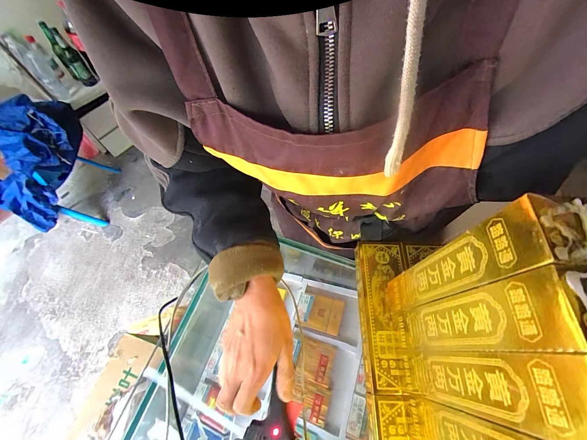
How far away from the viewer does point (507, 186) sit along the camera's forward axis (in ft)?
0.922

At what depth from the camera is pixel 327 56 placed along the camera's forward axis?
0.171 metres

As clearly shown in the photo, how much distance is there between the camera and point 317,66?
17.3 centimetres

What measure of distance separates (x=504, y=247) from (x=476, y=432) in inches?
5.44

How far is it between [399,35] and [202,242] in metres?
0.296

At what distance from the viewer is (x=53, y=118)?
1089 mm

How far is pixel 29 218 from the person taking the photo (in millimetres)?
1244

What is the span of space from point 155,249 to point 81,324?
419mm

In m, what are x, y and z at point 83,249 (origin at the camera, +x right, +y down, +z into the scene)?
(-1.040, 0.144, 1.306)

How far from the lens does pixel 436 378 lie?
24.3cm

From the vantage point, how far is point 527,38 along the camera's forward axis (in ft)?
0.527

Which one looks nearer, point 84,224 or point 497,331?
point 497,331

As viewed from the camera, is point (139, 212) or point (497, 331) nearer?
point (497, 331)

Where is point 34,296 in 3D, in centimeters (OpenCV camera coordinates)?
(-119.3, 35.1, 121.7)

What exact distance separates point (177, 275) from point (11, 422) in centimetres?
77.9

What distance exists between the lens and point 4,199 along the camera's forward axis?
1253 mm

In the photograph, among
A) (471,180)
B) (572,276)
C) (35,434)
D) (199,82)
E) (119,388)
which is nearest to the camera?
(572,276)

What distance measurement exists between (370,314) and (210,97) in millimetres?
318

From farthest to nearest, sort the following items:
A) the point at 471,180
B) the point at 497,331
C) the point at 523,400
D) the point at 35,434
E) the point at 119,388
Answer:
the point at 35,434
the point at 119,388
the point at 471,180
the point at 497,331
the point at 523,400

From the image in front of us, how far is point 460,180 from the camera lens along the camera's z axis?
0.259 metres

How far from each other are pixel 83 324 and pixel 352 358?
122.9 centimetres

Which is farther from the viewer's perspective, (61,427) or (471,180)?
(61,427)

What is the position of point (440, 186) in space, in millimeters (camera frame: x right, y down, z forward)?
(152, -35, 272)
